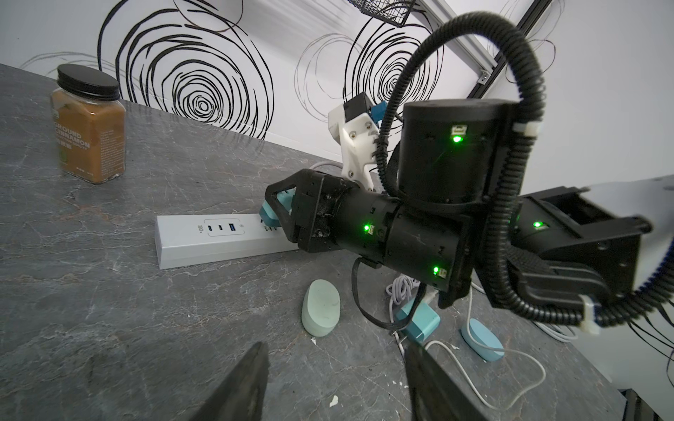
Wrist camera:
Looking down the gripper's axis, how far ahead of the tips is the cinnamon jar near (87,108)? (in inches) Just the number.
7.3
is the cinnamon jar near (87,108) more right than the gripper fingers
No.
